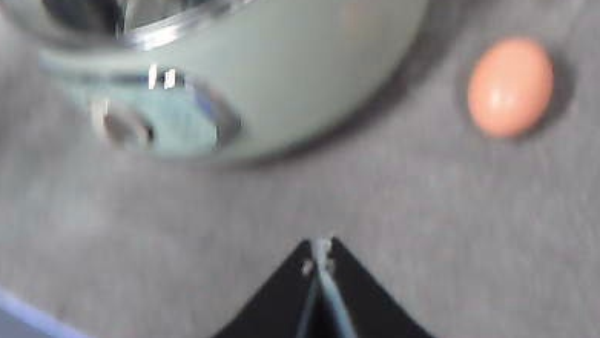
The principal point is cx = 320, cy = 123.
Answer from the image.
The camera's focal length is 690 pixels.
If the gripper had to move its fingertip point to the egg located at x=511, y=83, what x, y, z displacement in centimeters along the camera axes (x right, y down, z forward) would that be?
(10.0, -4.7, 22.9)
